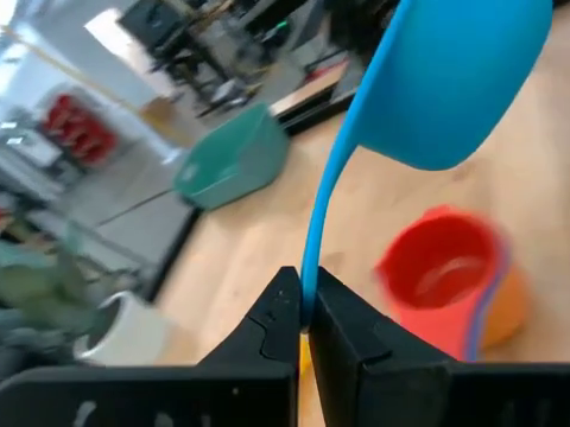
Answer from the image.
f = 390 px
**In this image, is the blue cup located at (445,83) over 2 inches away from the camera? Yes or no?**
Yes

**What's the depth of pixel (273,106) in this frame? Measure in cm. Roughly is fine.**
84 centimeters

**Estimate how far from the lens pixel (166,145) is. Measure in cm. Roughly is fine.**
473 centimeters

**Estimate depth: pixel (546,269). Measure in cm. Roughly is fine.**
26 centimeters

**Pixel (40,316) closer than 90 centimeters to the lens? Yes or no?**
Yes

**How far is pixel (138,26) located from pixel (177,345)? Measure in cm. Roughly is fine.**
435 centimeters

